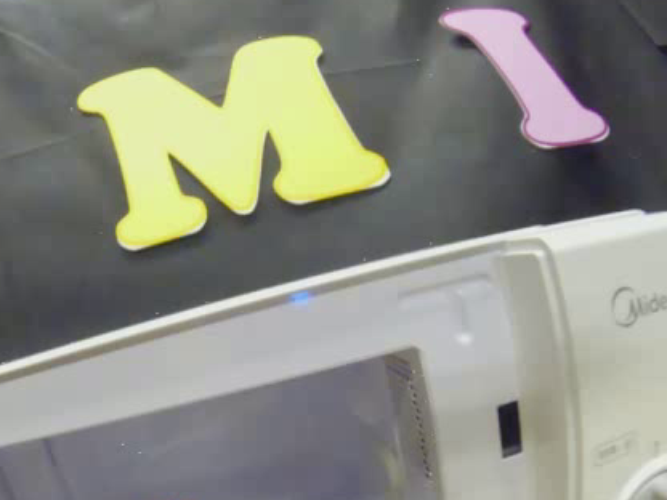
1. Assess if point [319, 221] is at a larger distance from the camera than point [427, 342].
yes
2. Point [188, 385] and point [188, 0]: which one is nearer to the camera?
The nearer one is point [188, 385].
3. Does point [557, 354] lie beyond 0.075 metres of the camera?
yes
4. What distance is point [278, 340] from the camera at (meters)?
The depth is 0.174 metres.
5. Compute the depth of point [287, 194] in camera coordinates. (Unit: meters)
0.619 metres from the camera.
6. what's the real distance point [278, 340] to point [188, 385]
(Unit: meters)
Approximately 0.038 metres.
